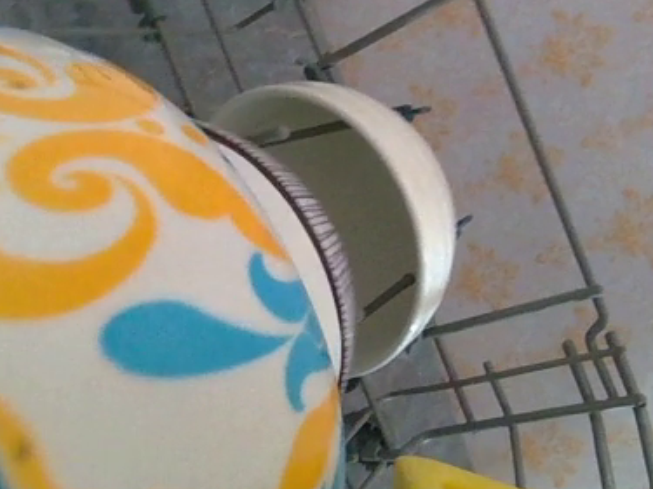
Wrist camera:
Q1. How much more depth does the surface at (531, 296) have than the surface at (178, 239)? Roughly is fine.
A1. The surface at (531, 296) sits 19 inches further back.

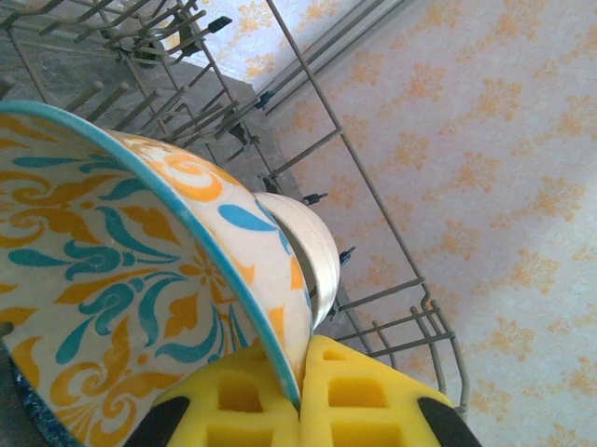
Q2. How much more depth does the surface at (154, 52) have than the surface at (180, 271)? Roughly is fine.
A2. The surface at (154, 52) sits 9 inches further back.

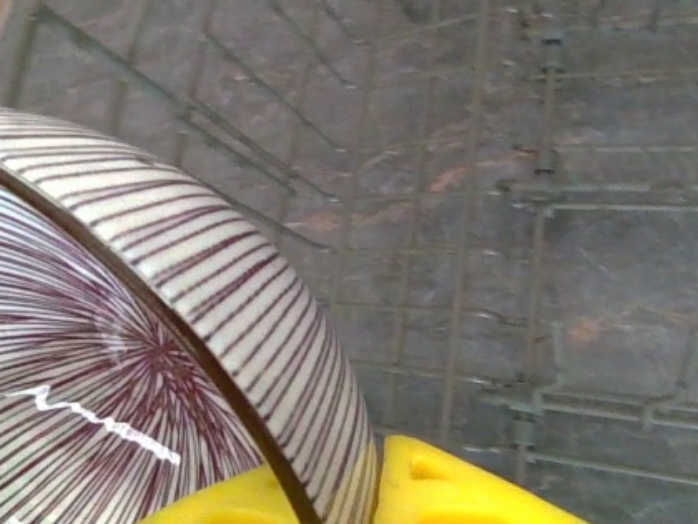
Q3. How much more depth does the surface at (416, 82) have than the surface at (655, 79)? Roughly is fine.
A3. The surface at (416, 82) sits 2 inches further back.

